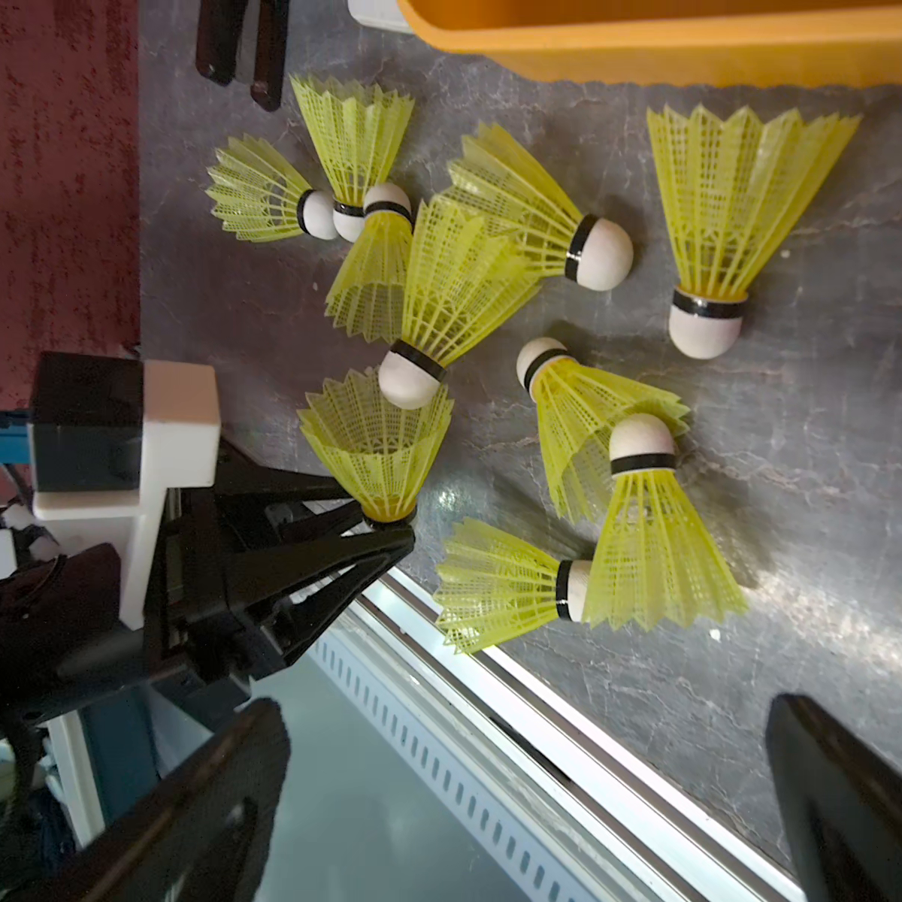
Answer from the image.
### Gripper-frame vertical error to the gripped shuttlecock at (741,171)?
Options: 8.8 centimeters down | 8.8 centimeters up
8.8 centimeters up

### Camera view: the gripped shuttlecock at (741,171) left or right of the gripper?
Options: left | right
right

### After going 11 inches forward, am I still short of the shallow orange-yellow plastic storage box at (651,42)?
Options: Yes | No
No

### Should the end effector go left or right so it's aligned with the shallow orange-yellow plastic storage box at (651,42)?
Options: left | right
right

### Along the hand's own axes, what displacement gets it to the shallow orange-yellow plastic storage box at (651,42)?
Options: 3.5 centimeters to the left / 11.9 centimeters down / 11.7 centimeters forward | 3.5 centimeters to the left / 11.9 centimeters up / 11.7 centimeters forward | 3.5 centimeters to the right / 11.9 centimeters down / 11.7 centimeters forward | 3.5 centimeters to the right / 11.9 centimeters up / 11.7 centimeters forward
3.5 centimeters to the right / 11.9 centimeters up / 11.7 centimeters forward

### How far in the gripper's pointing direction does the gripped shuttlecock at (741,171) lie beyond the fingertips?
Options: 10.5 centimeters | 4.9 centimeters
10.5 centimeters

